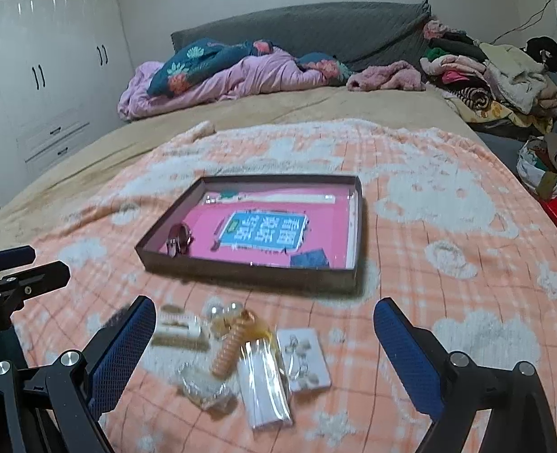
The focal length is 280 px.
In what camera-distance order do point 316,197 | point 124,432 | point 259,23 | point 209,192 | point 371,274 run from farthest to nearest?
point 259,23 → point 209,192 → point 316,197 → point 371,274 → point 124,432

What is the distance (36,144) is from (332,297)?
2.534 m

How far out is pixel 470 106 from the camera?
1.155m

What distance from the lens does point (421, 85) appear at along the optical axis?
1210 mm

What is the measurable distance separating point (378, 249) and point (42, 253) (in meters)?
0.654

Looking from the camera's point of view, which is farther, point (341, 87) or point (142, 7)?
point (142, 7)

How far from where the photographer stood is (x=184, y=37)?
197.7 centimetres

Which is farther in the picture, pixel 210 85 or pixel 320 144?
pixel 210 85

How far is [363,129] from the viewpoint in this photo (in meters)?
0.761

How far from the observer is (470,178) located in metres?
0.469

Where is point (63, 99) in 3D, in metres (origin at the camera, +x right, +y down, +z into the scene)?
(-1.902, -1.143, 1.726)

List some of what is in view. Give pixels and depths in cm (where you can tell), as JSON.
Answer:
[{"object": "orange spiral tie", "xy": [228, 350]}, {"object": "clear packet", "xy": [265, 384]}, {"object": "white wardrobe", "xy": [9, 99]}, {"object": "dark shallow box", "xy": [249, 276], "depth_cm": 32.7}, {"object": "earring card", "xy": [303, 358], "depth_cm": 23.1}]

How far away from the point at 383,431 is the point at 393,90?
4.900 ft

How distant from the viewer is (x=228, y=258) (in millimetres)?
379

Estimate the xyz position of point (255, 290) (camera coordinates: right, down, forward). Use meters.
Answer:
(-0.027, 0.077, 0.329)

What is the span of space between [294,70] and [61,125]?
6.709ft

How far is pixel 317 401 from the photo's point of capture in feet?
0.696

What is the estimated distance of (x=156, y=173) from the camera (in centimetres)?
69.8
